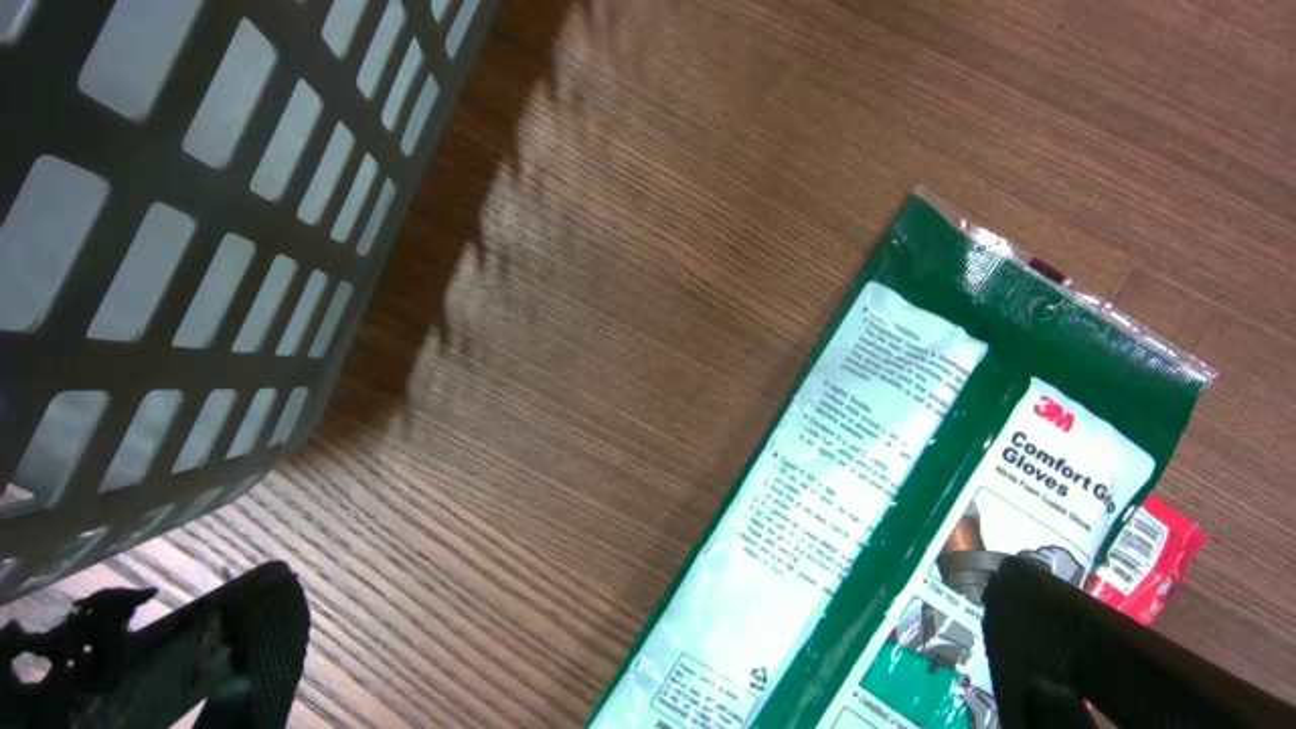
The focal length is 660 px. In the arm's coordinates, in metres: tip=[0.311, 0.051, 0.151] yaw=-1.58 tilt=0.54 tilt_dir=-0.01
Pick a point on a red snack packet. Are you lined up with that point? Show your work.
Red snack packet: at (1137, 580)
Where the gripper would land: (646, 489)
Gap right in the picture ≈ 0.187 m
Gap up in the picture ≈ -0.032 m
Picture right, in the arm's axes = (cos(yaw), sin(yaw)) = (cos(-1.58), sin(-1.58)) = (-0.009, -1.000)
Picture up, in the arm's axes = (-sin(yaw), cos(yaw)) = (1.000, -0.009)
Move = gap right × picture right + gap up × picture up = 0.187 × (-0.009, -1.000) + (-0.032) × (1.000, -0.009) = (-0.034, -0.187) m
Goal = tip + move = (0.311, 0.051) + (-0.034, -0.187) = (0.277, -0.136) m
Distance to move = √((-0.034)² + (-0.187)²) = 0.190 m
Lined up (within 0.02 m)? 0.190 ≥ 0.02, so no
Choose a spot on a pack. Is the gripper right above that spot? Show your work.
Pack: at (968, 442)
Where the gripper would land: (646, 489)
Gap right in the picture ≈ 0.120 m
Gap up in the picture ≈ 0.020 m
Picture right, in the arm's axes = (cos(yaw), sin(yaw)) = (cos(-1.58), sin(-1.58)) = (-0.009, -1.000)
Picture up, in the arm's axes = (-sin(yaw), cos(yaw)) = (1.000, -0.009)
Move = gap right × picture right + gap up × picture up = 0.120 × (-0.009, -1.000) + 0.020 × (1.000, -0.009) = (0.019, -0.120) m
Goal = tip + move = (0.311, 0.051) + (0.019, -0.120) = (0.330, -0.069) m
Distance to move = √(0.019² + (-0.120)²) = 0.121 m
Lined up (within 0.02 m)? 0.121 ≥ 0.02, so no
